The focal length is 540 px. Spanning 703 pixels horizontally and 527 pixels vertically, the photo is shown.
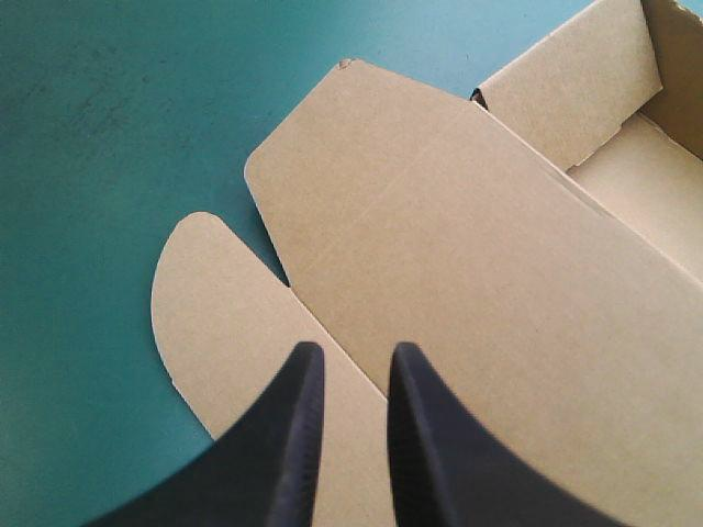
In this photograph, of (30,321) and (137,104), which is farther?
(137,104)

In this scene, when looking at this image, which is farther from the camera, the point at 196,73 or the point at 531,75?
the point at 196,73

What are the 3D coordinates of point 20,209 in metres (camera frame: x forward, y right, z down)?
(0.417, -0.251, -0.022)

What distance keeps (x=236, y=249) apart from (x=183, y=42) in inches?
9.29

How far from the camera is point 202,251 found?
395 millimetres

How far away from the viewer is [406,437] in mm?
93

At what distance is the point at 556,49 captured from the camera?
1.267ft

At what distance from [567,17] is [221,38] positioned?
344 millimetres

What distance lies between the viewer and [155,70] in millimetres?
491

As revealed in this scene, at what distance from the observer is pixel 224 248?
15.42 inches

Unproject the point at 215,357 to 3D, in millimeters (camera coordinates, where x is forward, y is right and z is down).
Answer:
(361, -89, 79)

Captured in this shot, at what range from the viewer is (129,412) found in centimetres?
35.2

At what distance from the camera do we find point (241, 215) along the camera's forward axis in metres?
0.426

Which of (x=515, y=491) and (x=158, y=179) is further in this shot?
(x=158, y=179)

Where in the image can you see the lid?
(439,235)

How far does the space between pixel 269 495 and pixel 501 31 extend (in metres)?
0.552

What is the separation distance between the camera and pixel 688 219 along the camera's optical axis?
1.457 feet

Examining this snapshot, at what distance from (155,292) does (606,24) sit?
1.247ft
